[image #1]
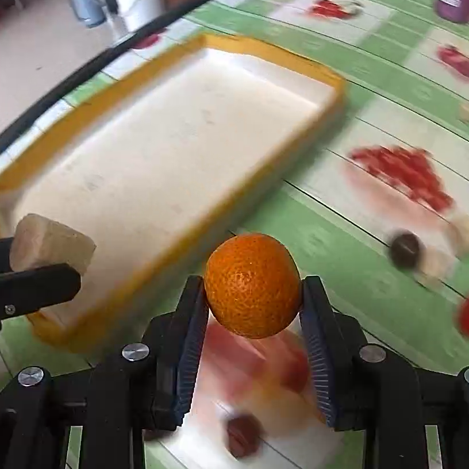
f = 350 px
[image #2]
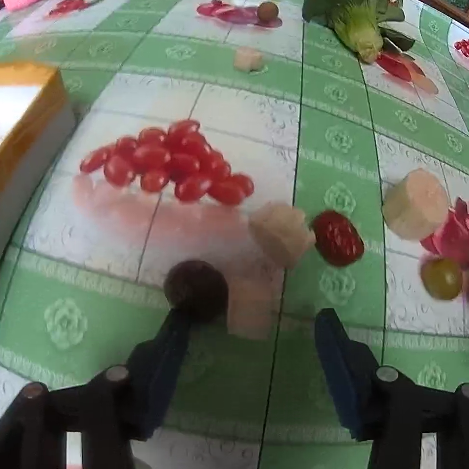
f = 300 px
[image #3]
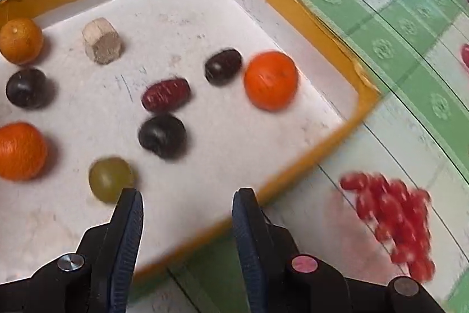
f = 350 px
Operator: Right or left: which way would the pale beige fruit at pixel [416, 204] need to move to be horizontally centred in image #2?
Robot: left
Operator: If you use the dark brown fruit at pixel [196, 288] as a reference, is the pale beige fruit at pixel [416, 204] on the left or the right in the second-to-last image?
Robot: right
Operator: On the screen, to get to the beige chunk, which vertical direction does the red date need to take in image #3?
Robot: up
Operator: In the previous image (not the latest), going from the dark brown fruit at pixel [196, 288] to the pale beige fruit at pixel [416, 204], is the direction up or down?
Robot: up
